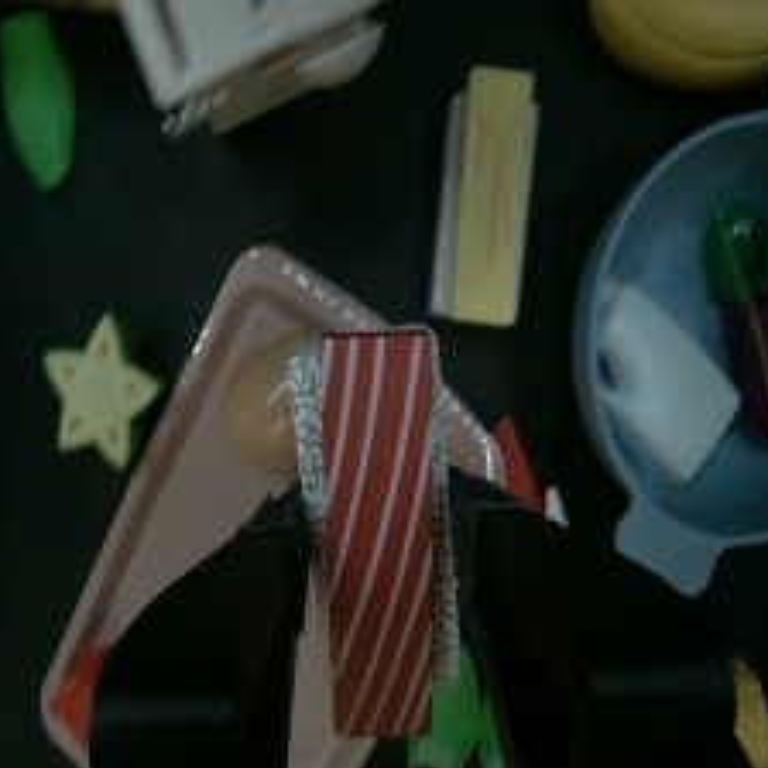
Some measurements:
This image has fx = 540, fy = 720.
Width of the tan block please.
3.6 cm

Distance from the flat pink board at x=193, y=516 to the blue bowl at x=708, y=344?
24.9 cm

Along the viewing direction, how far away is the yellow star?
23.9 cm

